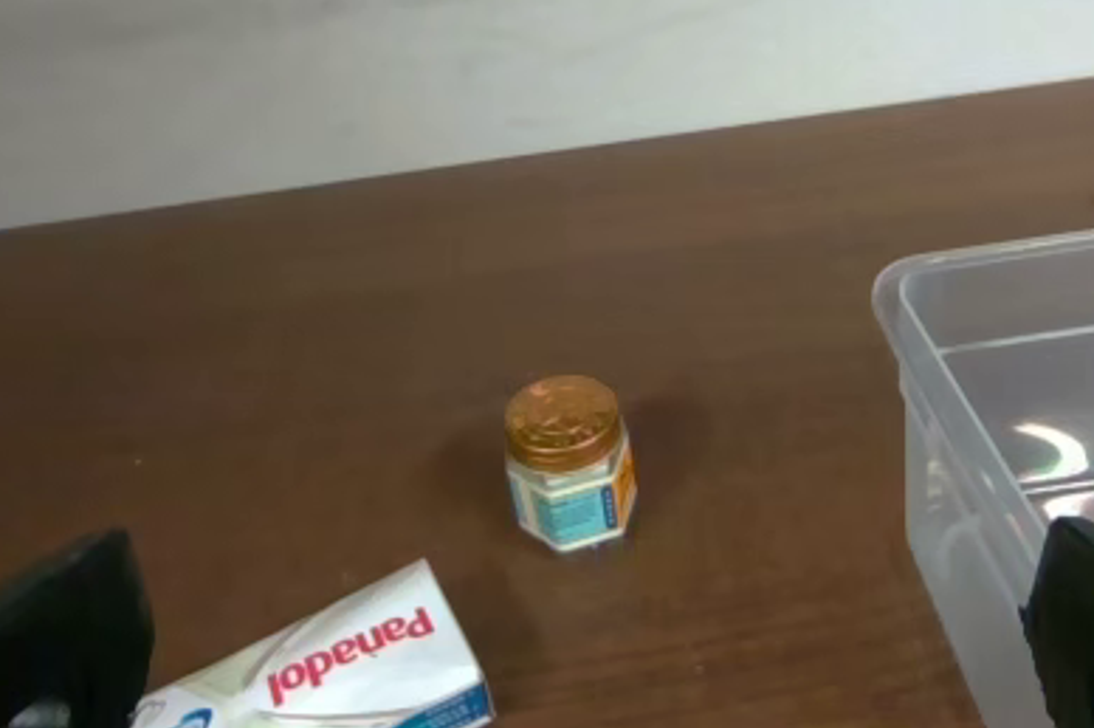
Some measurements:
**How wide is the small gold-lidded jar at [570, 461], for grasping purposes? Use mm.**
Close to 42 mm.

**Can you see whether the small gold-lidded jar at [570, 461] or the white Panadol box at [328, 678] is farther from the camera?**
The small gold-lidded jar is more distant.

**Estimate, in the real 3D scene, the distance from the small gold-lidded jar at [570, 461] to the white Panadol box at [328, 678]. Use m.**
Looks like 0.10 m.

